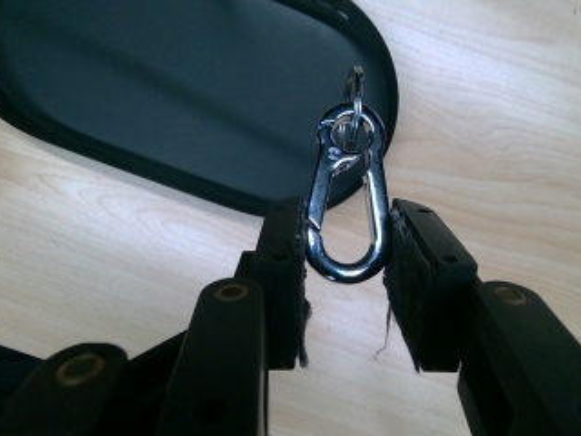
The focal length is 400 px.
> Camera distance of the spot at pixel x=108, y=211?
30.7 centimetres
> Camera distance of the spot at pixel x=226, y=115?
28.7 centimetres
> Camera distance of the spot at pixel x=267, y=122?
28.6 centimetres
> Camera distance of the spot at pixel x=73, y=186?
30.6 centimetres
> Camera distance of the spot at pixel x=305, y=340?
31.2 centimetres
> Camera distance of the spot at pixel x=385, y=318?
30.5 centimetres
